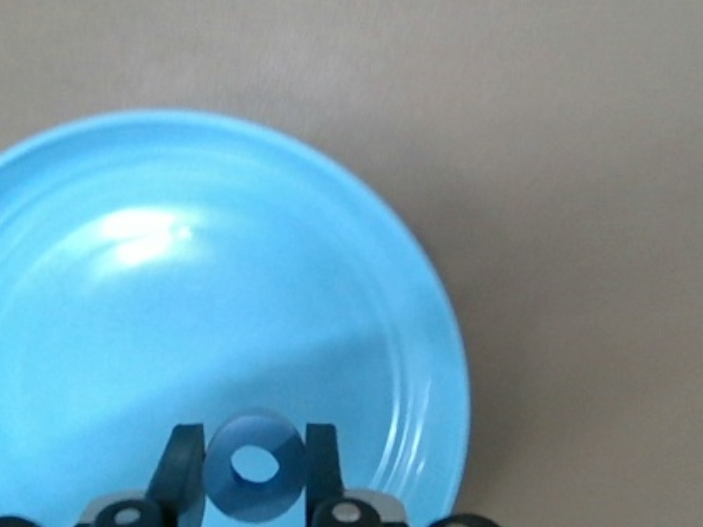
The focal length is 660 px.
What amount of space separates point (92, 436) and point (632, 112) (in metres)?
0.222

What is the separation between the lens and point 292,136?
8.92 inches

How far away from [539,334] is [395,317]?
5.6 centimetres

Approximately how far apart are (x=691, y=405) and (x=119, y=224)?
8.44 inches

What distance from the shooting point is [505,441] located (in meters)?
0.248

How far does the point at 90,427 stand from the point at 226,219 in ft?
0.288

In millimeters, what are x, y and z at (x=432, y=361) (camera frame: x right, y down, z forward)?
(27, 32, 225)

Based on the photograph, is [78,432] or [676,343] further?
[676,343]

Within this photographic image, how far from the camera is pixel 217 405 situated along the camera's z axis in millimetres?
231

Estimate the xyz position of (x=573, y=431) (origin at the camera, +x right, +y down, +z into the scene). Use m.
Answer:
(0.079, 0.060, 0.249)

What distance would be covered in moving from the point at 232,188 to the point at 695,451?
0.631 ft

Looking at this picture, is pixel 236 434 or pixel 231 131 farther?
pixel 231 131

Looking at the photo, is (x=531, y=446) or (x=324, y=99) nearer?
(x=324, y=99)

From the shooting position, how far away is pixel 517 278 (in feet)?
0.789

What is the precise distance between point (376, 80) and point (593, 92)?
0.077m

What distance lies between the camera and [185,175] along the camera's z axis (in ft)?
0.700

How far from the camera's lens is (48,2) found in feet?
0.694

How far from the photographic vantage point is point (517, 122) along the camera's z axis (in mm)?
233

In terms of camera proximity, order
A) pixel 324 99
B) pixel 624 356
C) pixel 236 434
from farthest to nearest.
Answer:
pixel 624 356, pixel 324 99, pixel 236 434

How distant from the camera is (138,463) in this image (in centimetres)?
23.1

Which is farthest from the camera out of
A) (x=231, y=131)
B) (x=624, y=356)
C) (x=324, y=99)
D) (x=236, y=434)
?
(x=624, y=356)

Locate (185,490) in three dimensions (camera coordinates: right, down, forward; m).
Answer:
(-0.035, 0.048, 0.139)

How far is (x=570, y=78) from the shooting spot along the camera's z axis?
9.16 inches
